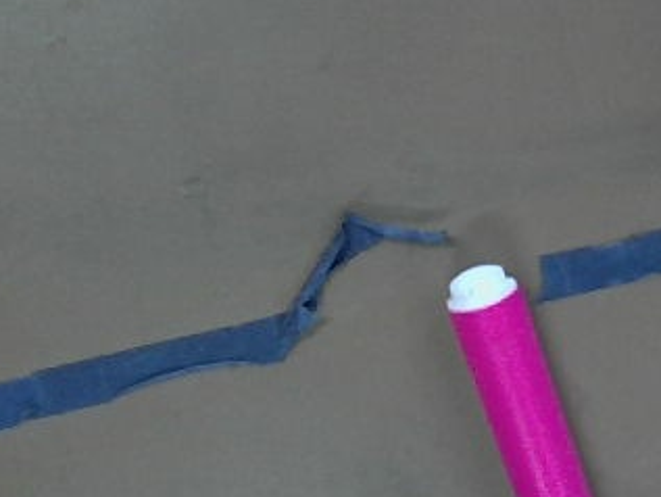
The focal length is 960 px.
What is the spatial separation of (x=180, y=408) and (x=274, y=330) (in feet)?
0.086

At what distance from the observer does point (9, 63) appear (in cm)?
20.4

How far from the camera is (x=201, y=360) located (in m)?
0.211

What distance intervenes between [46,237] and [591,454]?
0.414 ft

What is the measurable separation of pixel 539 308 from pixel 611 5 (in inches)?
2.61

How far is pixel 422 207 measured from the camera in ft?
0.672

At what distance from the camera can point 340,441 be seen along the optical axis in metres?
0.212

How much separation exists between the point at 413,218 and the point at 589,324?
45mm

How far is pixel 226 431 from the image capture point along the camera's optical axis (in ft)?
0.699

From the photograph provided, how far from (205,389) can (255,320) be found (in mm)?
19

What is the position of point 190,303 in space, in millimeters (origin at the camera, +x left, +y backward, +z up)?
(29, -209, -12)

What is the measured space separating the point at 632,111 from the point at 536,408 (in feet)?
0.218

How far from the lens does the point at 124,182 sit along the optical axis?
0.677 ft

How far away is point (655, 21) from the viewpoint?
0.197m

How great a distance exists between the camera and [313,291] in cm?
20.6

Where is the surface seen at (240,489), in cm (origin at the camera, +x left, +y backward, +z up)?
(1.9, -21.5, -5.3)

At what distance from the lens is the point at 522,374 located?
19.8cm

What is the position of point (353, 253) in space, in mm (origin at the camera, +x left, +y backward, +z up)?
(-5, -207, -1)
